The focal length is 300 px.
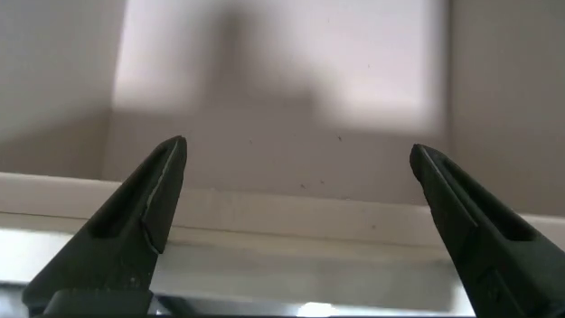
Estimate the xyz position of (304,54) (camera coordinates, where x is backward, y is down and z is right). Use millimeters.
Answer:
(-311, -109, 22)

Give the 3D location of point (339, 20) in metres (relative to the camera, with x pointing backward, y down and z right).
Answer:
(-0.315, -0.147, 0.060)

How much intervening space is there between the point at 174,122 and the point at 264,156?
9.8 centimetres

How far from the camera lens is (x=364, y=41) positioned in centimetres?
31.2

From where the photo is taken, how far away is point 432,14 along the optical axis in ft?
1.029

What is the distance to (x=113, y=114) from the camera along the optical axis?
293 mm

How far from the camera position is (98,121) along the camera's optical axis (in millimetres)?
274

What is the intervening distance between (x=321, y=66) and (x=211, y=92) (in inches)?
4.58

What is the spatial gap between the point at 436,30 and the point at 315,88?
142mm

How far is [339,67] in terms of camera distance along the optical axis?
12.17 inches

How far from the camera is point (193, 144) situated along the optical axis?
294mm

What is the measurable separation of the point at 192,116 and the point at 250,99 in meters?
0.062

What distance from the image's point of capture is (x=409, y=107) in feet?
0.992

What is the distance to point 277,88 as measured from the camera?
30.6 centimetres

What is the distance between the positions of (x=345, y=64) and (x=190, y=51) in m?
0.162

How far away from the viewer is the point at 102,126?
11.08 inches

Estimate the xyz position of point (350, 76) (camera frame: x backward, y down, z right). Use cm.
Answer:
(-30.8, -8.5, 7.0)

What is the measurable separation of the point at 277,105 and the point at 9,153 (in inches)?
8.39
